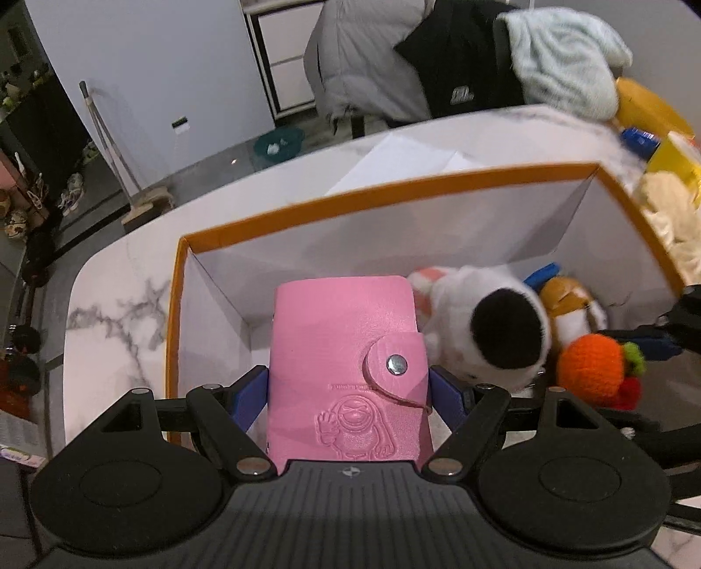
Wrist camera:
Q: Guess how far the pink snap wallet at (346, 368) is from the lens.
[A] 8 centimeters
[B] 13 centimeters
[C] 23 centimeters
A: [B]
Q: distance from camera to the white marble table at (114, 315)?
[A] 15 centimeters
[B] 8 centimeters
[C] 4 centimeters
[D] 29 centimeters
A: [D]
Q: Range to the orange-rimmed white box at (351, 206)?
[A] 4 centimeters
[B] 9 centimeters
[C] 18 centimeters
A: [C]
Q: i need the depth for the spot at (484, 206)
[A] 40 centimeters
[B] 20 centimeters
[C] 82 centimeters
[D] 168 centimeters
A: [B]
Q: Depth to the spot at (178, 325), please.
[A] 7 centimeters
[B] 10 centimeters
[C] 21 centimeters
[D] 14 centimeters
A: [D]
